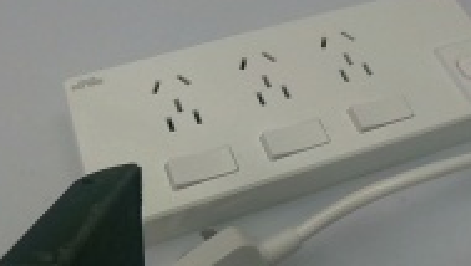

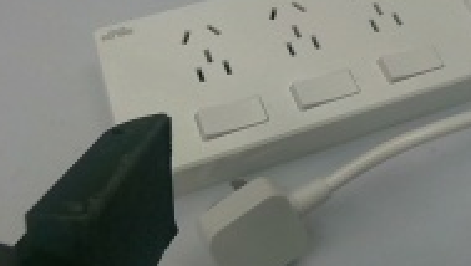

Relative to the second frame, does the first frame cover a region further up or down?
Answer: up
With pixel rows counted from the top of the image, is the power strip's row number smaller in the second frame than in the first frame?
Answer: yes
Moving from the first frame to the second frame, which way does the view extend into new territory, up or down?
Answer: down
